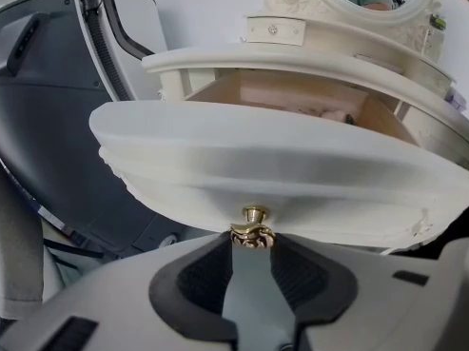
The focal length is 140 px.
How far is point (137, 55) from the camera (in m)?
0.307
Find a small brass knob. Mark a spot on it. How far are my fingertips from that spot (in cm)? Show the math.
Where the fingertips would meet: at (259, 230), depth ≈ 11.0 cm
Small brass knob: at (251, 235), depth ≈ 9.3 cm
Ahead = object depth − fingertip depth = 9.3 − 11.0 = -1.7 cm
Right of the fingertips ≈ -0.7 cm
Down from the fingertips ≈ -0.5 cm
Distance = √(ahead² + right² + down²) = √((-1.7)² + (-0.7)² + (-0.5)²) = 1.9 cm
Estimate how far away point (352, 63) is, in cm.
14.0
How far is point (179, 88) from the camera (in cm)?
26.1
